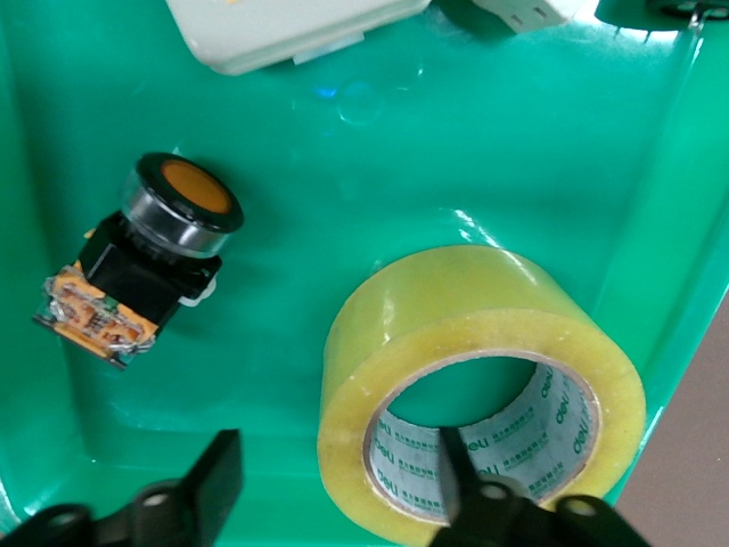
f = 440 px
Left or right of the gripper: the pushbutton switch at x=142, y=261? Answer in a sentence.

With respect to the fingers, the pushbutton switch at x=142, y=261 is located on the left.

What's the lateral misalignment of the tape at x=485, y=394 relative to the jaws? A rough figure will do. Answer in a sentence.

Lining my fingers up with the tape at x=485, y=394 takes a sideways move of 6 cm right.

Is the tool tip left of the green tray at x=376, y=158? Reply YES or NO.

YES.

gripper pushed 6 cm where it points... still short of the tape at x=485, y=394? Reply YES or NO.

NO.

